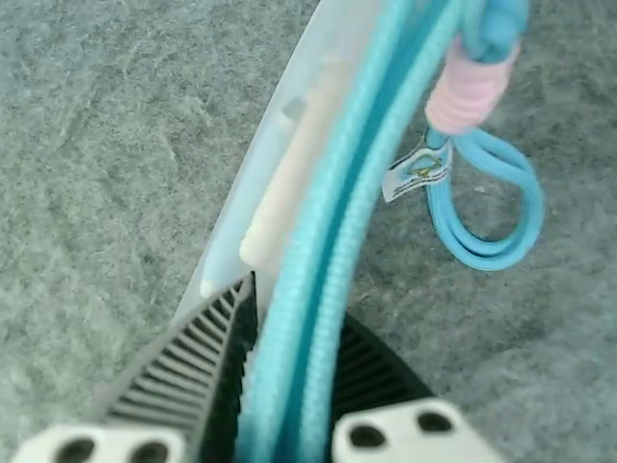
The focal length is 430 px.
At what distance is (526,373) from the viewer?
0.173 m

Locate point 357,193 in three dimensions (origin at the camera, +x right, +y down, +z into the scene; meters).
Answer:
(0.010, -0.008, 0.089)

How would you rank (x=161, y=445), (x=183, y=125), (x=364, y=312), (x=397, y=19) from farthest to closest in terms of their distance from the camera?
(x=183, y=125) → (x=364, y=312) → (x=397, y=19) → (x=161, y=445)

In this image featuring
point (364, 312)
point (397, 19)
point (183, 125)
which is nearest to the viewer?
point (397, 19)

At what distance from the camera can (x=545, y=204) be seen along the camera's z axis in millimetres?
187

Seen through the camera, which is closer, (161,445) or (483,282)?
(161,445)

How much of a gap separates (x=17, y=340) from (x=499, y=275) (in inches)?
7.94

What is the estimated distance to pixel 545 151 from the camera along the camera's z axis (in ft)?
0.631

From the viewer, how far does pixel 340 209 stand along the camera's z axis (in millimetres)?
88

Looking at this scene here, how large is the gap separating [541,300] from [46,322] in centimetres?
20.4

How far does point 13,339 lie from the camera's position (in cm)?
18.0

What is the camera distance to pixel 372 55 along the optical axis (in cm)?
9.0

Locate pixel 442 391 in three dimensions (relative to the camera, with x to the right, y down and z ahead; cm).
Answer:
(5.3, 6.2, 17.2)

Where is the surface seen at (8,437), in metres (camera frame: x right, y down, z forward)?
(-0.119, 0.081, 0.172)

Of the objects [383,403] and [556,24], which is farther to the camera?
[556,24]

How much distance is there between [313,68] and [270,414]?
6.31 inches

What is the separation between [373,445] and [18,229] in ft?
0.610

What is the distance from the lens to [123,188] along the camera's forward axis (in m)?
0.193

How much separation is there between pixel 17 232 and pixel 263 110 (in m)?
0.120

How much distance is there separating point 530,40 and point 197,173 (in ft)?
0.546

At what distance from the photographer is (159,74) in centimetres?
20.4

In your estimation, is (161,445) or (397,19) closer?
(161,445)

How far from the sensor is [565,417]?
0.169m
